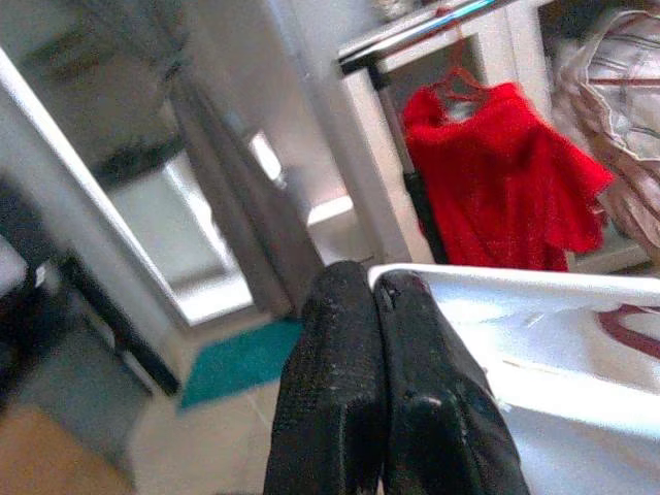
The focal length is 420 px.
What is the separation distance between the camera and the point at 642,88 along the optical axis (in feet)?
1.659

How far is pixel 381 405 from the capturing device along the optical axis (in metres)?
0.059

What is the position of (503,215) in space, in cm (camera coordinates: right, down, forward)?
(20.6, -4.1, 50.3)

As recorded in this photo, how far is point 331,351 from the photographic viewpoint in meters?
0.064

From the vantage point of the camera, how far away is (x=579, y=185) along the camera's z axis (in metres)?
0.407

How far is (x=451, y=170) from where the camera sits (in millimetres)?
507

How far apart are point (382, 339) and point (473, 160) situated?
448mm

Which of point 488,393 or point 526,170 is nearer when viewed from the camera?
point 488,393

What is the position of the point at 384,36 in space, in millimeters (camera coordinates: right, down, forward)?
(55, -231, 451)

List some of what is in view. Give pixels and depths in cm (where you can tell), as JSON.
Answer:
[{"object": "cloth", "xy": [490, 175], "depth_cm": 48.0}, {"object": "teal mat", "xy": [242, 357]}]

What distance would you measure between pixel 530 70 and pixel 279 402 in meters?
1.019

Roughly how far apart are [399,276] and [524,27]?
96.8 centimetres

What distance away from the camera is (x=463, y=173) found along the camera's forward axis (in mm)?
500

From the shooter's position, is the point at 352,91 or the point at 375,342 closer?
the point at 375,342

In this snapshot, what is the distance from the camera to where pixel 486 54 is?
877 millimetres

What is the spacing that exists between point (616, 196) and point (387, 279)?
0.614 m

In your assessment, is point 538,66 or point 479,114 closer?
point 479,114

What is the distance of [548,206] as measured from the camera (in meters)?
0.443
